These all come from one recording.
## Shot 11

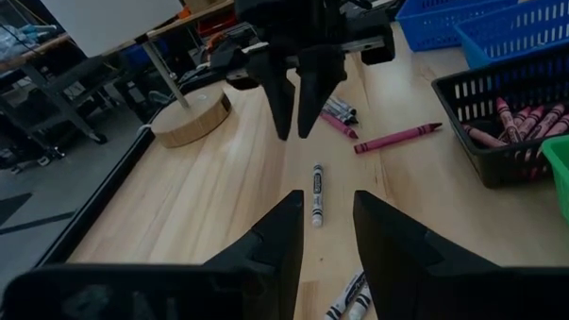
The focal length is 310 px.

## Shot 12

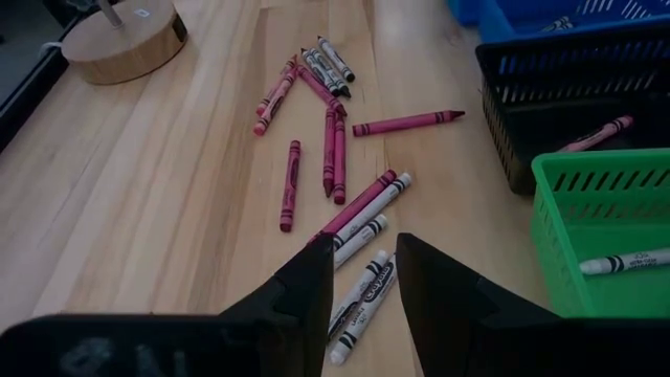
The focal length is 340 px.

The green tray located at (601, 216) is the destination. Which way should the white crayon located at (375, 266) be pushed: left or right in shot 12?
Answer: Right
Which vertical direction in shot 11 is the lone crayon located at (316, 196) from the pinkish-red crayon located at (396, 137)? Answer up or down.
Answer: Down
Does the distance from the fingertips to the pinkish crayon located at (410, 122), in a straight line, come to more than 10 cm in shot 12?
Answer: Yes
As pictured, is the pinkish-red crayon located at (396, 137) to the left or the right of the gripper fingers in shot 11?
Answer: Right
